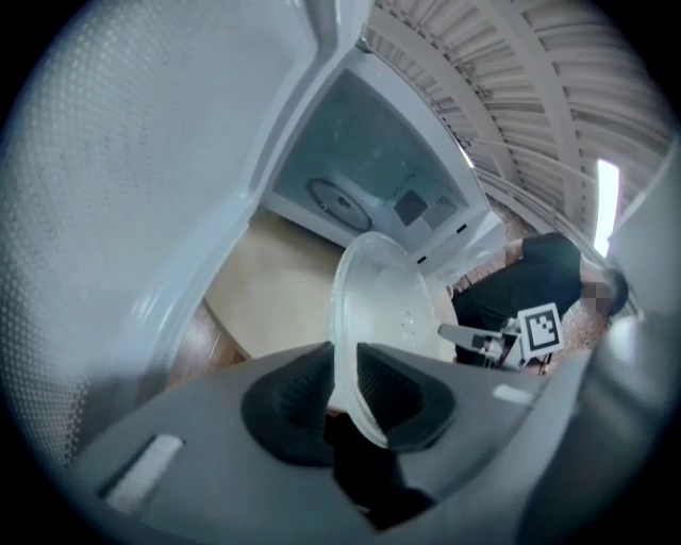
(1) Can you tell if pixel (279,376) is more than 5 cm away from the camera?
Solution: Yes.
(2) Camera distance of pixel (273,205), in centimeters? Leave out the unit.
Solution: 21
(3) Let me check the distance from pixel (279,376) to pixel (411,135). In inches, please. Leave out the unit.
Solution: 11
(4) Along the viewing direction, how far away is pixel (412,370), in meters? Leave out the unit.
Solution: 0.07
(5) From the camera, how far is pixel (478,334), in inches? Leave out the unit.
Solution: 8
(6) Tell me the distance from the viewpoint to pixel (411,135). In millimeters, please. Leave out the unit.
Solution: 167
